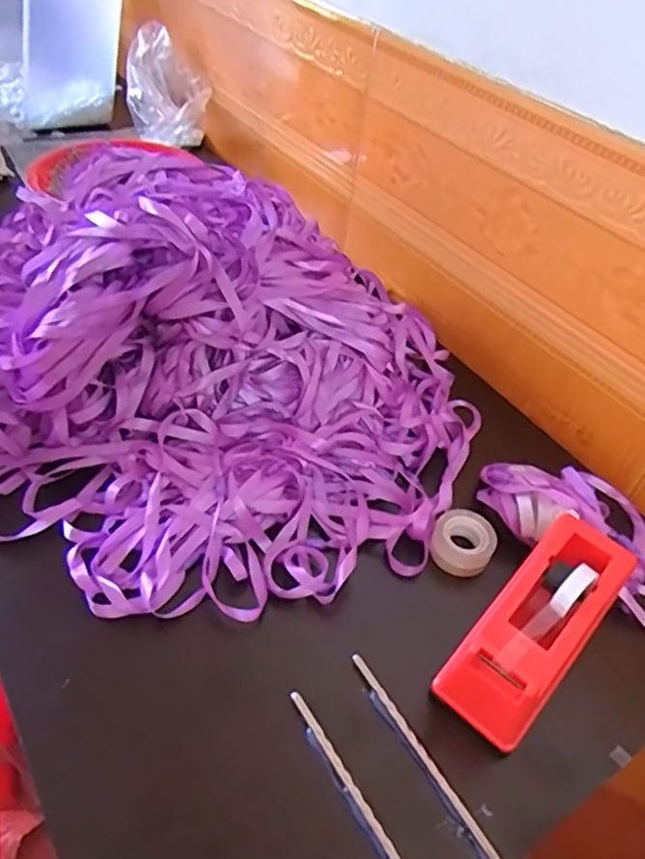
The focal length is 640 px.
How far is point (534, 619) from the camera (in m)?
0.399
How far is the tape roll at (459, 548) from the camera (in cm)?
50.5
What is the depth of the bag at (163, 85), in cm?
97.6
